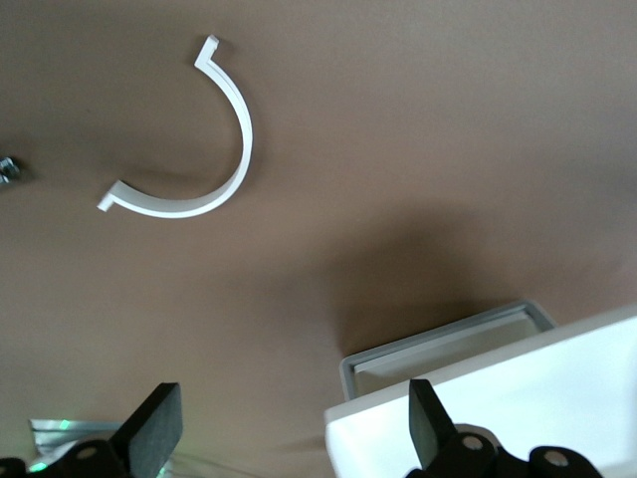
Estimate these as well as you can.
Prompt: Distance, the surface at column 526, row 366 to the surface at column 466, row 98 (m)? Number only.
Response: 0.252

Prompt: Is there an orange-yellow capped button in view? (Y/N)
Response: N

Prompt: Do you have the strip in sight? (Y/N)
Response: Y

